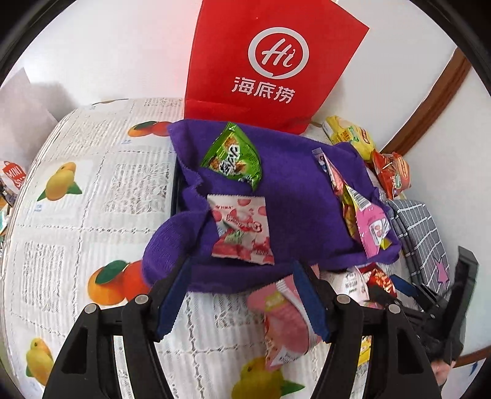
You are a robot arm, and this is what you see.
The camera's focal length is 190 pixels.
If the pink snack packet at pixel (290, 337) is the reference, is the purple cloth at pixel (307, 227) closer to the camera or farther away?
farther
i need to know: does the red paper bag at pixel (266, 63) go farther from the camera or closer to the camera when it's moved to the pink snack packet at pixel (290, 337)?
closer
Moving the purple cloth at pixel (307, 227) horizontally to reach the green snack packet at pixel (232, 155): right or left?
left
